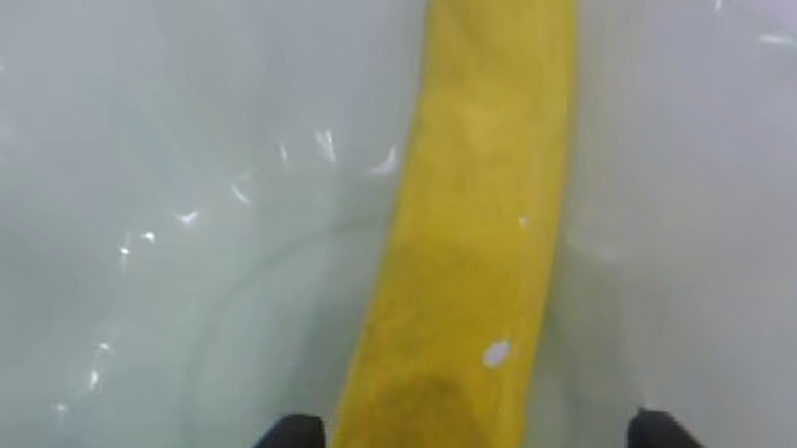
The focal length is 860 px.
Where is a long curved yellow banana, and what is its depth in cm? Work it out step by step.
Location: (466, 262)
Edges: (379, 270), (546, 301)
Span in pixels = √((546 − 379)² + (301 − 270)²) = 170 px
Actual span ≈ 3.5 cm
Depth = focal length × actual span / span in pixels = 860 × 3.5 / 170 = 17.7 cm
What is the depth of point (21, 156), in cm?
19.4
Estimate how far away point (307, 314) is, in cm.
20.6
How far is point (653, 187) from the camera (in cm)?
19.9
